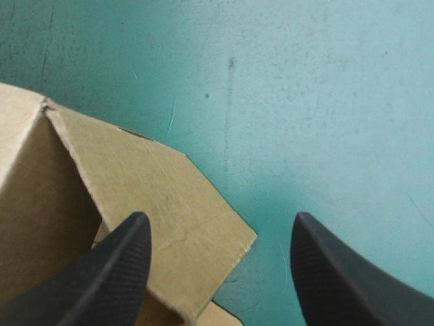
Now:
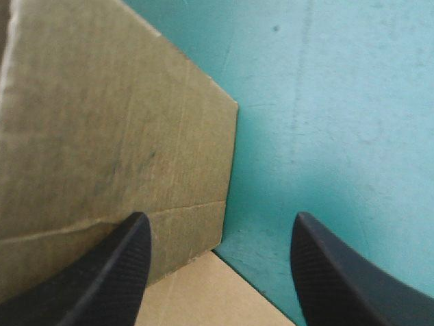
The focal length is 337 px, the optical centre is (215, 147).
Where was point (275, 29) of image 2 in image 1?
[207, 96]
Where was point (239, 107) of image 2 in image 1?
[186, 156]
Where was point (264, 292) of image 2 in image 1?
[213, 299]
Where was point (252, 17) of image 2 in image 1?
[189, 87]
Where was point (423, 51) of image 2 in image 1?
[309, 110]
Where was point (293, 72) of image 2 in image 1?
[222, 128]
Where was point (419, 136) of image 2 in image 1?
[311, 170]
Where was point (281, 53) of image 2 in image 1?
[212, 113]
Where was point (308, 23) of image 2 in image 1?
[230, 91]
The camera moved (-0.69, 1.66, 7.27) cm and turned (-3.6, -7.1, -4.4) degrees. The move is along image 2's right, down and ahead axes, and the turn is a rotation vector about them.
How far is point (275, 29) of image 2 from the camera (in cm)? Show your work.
Match in image 1: (207, 96)
Lens distortion: small
Corrected for the turn = (207, 96) rotated by (3.6, 7.1, 4.4) degrees = (254, 75)
Disparity in y = 75 - 29 = 46 px
Pixels from centre = 75 - 147 = -72 px
Depth = (focal length × move down - pixels from centre × move ahead) / disparity = (337 × 1.66 - (-72) × 7.27) / 46 = (559.42 - (-523.44)) / 46 = 1082.86 / 46 = 23.5 cm
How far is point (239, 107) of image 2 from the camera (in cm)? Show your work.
Match in image 1: (186, 156)
Lens distortion: small
Corrected for the turn = (186, 156) rotated by (3.6, 7.1, 4.4) degrees = (228, 134)
Disparity in y = 134 - 107 = 27 px
Pixels from centre = 134 - 147 = -13 px
Depth = (focal length × move down - pixels from centre × move ahead) / disparity = (337 × 1.66 - (-13) × 7.27) / 27 = (559.42 - (-94.51)) / 27 = 653.93 / 27 = 24.2 cm
